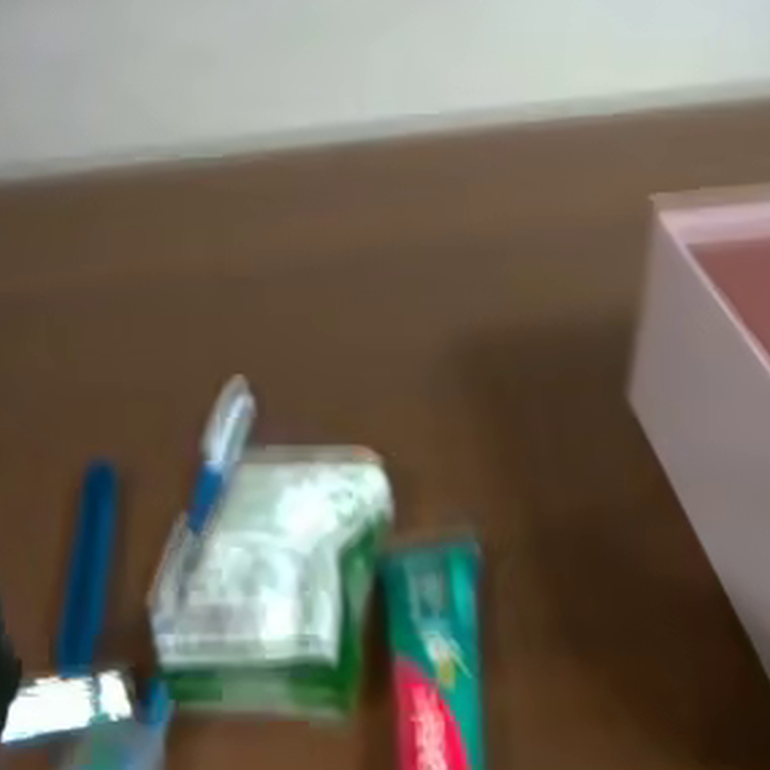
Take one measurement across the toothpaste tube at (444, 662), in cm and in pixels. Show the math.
Actual span ≈ 2.5 cm
Edges: (394, 664), (478, 662)
Span in the image = √((478 − 394)² + (664 − 662)²) = 84 px
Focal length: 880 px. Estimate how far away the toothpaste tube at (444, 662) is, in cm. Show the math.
Distance = focal length × actual span ÷ span in the image = 880 × 2.5 ÷ 84 = 26.2 cm
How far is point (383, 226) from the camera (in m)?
0.516
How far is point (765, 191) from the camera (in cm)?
54.1
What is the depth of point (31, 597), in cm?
29.8
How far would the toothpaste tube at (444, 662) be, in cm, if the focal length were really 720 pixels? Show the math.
Distance = focal length × actual span ÷ span in the image = 720 × 2.5 ÷ 84 = 21.4 cm
